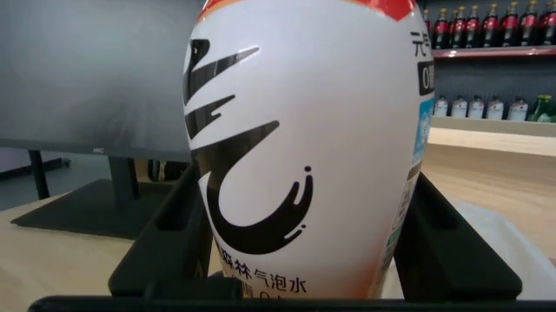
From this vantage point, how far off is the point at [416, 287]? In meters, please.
Somewhere near 0.081 m.

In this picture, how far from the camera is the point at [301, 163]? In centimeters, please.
The point at [301, 163] sits about 6.4 cm away.

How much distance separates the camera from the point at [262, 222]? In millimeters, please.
Estimated at 72 mm.

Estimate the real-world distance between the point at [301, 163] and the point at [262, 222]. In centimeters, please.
Roughly 1.9 cm.

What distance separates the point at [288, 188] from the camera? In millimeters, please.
67 mm from the camera.

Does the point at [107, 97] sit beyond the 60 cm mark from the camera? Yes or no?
no

